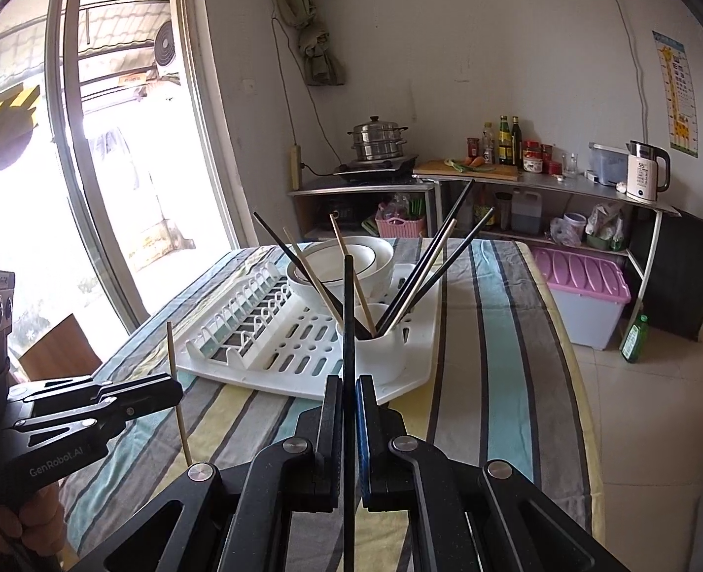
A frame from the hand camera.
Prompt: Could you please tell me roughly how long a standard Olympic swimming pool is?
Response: A standard Olympic swimming pool is 50 metres long.

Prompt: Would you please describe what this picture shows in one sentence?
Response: A robotic gripper is in front of a table with a striped cloth, where a white rack holds bowls and a container of sticks, with a kitchen counter in the background.

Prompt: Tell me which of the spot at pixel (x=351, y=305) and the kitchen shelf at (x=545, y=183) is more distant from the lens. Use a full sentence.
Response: Ranking the spot at pixel (x=351, y=305) and the kitchen shelf at (x=545, y=183) by depth, the farther comes out as the kitchen shelf at (x=545, y=183).

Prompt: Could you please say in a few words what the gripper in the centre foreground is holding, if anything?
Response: A thin black stick, like a chopstick.

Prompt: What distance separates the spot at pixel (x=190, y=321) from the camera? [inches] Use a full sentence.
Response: Along the camera's viewing axis, the spot at pixel (x=190, y=321) is 19.9 inches out.

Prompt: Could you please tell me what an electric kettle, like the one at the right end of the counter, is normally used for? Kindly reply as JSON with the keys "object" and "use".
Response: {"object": "electric kettle", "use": "boiling water"}

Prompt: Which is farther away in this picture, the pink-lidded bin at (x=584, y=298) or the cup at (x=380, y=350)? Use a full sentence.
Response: Looking at the pink-lidded bin at (x=584, y=298) and the cup at (x=380, y=350), the one further back is the pink-lidded bin.

